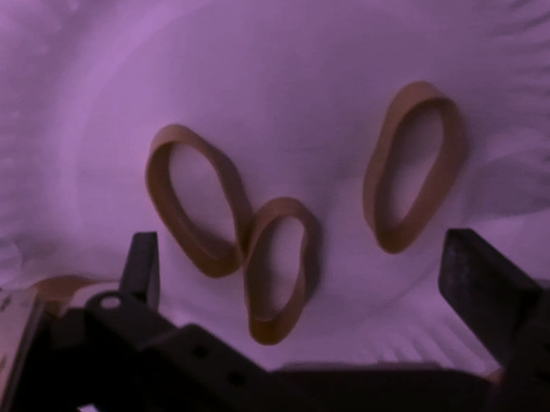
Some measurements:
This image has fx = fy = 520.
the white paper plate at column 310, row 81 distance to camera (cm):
15.9
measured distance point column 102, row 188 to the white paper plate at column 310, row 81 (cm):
7.5
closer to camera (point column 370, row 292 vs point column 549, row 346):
point column 549, row 346
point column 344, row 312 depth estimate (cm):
20.8
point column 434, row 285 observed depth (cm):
20.3
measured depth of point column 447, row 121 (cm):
16.9
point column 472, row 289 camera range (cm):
15.3
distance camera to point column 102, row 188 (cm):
16.7
